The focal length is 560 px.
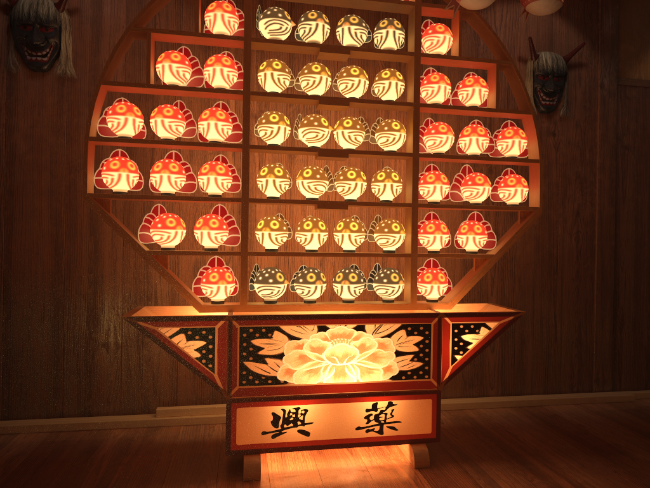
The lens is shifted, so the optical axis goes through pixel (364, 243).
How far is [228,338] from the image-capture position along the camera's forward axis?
2.18 meters

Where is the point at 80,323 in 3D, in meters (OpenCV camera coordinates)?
(-1.39, 0.39, 2.76)

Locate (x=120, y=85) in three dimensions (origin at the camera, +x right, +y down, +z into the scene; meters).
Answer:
(-0.96, -0.62, 2.20)

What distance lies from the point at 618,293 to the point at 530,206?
1146 millimetres

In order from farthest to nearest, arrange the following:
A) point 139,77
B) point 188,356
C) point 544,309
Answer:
point 544,309
point 139,77
point 188,356

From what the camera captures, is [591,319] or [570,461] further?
[591,319]

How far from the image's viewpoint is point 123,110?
2195 millimetres

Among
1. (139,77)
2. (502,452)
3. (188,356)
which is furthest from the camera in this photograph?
(139,77)

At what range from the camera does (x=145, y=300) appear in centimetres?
282

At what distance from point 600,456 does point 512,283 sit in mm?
1081

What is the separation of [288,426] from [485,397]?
4.55 ft

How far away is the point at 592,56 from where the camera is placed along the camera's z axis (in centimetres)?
334

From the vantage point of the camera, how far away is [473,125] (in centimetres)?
254

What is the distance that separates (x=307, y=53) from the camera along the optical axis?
8.00 ft

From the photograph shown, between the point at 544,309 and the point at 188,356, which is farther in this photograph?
the point at 544,309

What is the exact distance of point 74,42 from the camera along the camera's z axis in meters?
2.74

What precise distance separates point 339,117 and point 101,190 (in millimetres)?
1262

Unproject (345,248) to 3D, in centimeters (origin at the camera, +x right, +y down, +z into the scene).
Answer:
(-8, 2, 244)

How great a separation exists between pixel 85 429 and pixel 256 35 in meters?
2.12

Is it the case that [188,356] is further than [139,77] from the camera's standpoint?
No

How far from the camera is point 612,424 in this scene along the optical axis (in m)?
2.87

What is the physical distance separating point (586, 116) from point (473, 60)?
118 cm

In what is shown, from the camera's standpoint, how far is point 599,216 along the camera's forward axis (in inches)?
132
